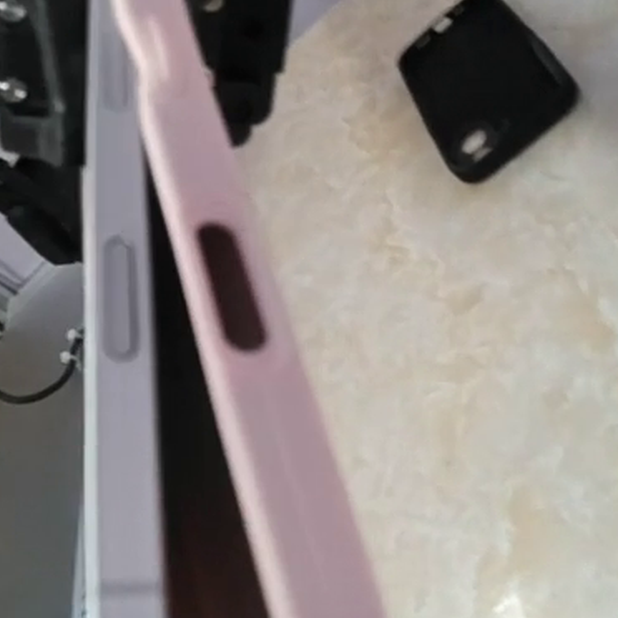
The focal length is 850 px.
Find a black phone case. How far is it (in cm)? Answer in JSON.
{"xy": [490, 87], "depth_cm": 43.4}
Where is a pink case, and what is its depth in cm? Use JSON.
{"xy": [309, 555], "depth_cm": 7.5}
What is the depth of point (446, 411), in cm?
34.1
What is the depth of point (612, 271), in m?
0.31
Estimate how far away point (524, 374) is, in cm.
31.9
